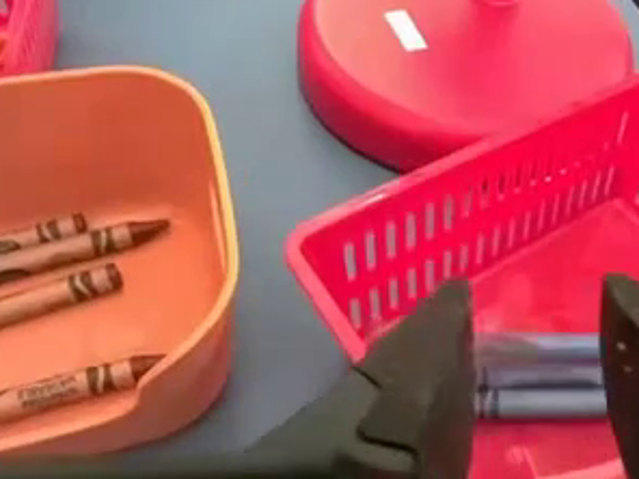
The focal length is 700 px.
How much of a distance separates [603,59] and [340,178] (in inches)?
4.83

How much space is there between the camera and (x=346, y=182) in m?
0.277

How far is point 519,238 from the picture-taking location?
0.806 feet

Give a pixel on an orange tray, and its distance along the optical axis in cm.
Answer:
(16, 154), 24.3 cm

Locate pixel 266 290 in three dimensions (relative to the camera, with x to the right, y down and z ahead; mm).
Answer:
(-17, 17, 249)

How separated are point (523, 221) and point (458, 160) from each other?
5.0 centimetres

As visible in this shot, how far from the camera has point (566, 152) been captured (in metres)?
0.229

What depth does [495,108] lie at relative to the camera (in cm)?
26.3

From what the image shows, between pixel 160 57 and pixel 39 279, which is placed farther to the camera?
pixel 160 57

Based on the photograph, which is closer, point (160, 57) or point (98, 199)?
point (98, 199)

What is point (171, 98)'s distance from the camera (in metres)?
0.226

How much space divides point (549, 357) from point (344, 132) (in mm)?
122

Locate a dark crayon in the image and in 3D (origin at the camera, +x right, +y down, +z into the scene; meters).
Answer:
(532, 378), at (0.066, 0.044, 0.214)

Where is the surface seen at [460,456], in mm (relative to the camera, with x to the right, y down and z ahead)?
(17, 27, 86)

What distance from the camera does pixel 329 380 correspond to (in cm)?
22.8

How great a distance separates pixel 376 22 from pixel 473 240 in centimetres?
11.4

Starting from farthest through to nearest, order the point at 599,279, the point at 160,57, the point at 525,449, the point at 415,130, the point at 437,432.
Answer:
the point at 160,57 → the point at 415,130 → the point at 599,279 → the point at 525,449 → the point at 437,432

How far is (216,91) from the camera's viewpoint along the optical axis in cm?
30.9

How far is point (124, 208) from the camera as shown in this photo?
26.3cm
